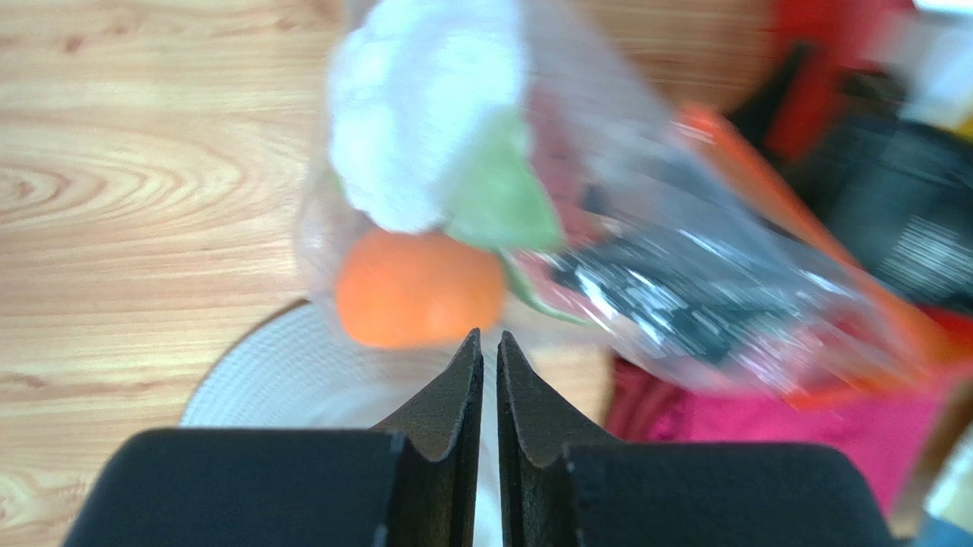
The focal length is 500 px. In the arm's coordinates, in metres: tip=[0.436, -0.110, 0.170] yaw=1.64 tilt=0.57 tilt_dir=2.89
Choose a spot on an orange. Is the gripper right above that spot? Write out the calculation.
Orange: at (420, 289)
Spot straight below the gripper: (440, 224)
Error right in the image: about -0.017 m
Error up in the image: about -0.015 m
Image right, in the arm's axes = (cos(yaw), sin(yaw)) = (cos(1.64), sin(1.64)) = (-0.069, 0.998)
Image up, in the arm's axes = (-sin(yaw), cos(yaw)) = (-0.998, -0.069)
Move = error right * image right + error up * image up = -0.017 * (-0.069, 0.998) + (-0.015) * (-0.998, -0.069) = (0.016, -0.016) m
New position = tip + move = (0.436, -0.110) + (0.016, -0.016) = (0.452, -0.126) m
Length of the move = sqrt(0.016^2 + (-0.016)^2) = 0.023 m
Lined up (within 0.02 m)? 0.023 >= 0.02, so no
